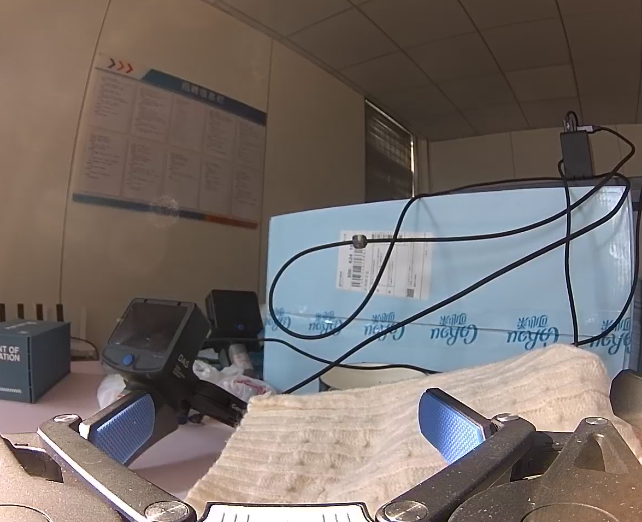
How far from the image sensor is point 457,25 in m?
2.366

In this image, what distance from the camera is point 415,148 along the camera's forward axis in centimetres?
434.8

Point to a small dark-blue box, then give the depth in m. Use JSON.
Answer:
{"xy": [13, 360], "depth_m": 0.410}

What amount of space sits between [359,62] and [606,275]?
307.9 cm

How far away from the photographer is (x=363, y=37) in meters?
2.622

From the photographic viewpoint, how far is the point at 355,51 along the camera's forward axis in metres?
2.797

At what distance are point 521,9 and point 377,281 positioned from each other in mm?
2621

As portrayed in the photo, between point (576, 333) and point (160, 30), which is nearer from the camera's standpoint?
point (576, 333)

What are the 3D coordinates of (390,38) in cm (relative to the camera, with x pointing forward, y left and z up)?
(260.7, -52.3, 160.9)

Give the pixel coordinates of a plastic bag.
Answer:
[231,382]

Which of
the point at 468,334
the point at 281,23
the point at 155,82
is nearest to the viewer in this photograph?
the point at 468,334

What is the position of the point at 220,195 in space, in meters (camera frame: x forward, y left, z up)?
(2.250, 0.565, 0.378)

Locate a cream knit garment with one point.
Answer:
(373, 409)

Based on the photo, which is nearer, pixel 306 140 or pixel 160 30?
pixel 160 30

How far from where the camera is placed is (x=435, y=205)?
43.2cm

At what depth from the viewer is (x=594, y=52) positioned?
7.388 feet

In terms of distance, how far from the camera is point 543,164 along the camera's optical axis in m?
3.513

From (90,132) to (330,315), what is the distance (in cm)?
170.8

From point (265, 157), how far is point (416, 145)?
2.378 metres

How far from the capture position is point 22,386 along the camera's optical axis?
1.347ft
